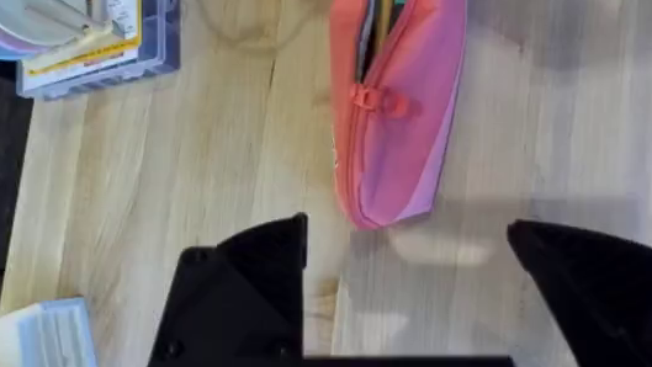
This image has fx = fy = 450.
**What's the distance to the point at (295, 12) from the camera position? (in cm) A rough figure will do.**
43cm

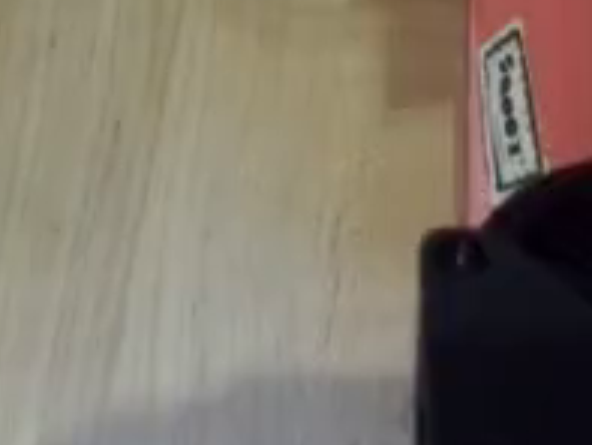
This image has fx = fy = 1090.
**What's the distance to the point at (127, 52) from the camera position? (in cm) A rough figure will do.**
30cm

